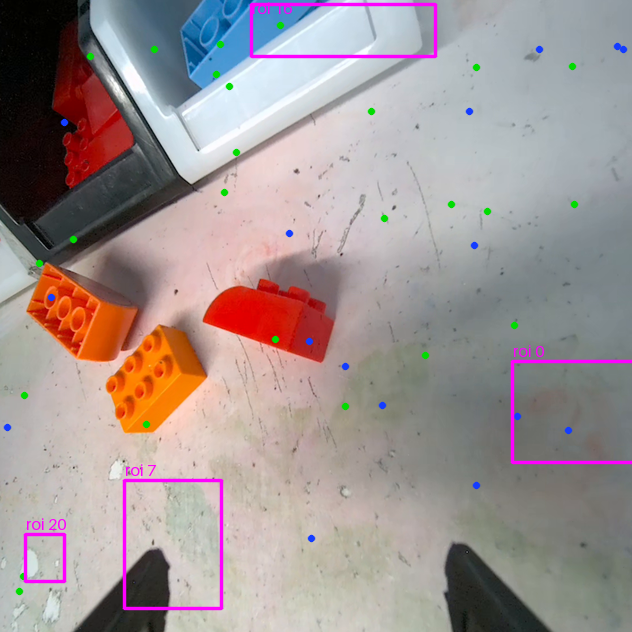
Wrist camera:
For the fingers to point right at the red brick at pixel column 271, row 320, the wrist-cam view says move up.
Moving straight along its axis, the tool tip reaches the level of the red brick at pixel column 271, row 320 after 8 cm.
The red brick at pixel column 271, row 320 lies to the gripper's left.
